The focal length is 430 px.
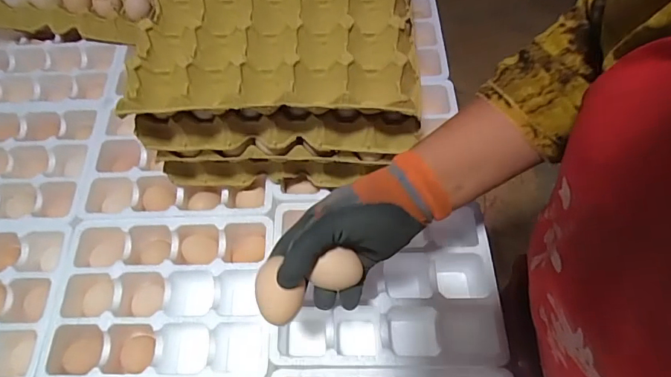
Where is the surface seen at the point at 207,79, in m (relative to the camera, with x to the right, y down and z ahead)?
(-0.125, -0.106, 0.415)

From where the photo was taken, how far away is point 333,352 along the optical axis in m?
0.444

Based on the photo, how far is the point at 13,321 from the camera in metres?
0.458

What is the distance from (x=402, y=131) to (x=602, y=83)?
208 mm

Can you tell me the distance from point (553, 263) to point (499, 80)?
0.509 feet

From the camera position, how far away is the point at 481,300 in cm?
46.7

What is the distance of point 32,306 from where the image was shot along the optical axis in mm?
468

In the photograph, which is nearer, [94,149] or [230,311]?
[230,311]

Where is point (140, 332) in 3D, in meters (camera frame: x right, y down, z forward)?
(-0.225, 0.165, 0.484)

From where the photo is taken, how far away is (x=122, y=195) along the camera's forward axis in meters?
0.554

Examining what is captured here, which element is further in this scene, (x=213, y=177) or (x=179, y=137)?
(x=213, y=177)

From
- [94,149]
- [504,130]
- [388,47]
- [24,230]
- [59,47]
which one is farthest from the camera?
[59,47]

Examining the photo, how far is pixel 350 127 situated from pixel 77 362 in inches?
15.32

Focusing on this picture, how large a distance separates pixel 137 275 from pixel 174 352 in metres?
0.107

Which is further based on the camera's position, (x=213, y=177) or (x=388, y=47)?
(x=213, y=177)

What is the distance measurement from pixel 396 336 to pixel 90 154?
457 millimetres

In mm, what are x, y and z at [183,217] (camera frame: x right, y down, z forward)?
(-186, 35, 518)

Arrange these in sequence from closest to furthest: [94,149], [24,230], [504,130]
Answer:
1. [504,130]
2. [24,230]
3. [94,149]

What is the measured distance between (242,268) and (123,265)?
139 mm

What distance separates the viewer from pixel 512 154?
13.66 inches

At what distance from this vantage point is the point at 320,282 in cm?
35.9

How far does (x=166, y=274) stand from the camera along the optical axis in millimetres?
487

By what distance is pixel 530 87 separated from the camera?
0.338 meters
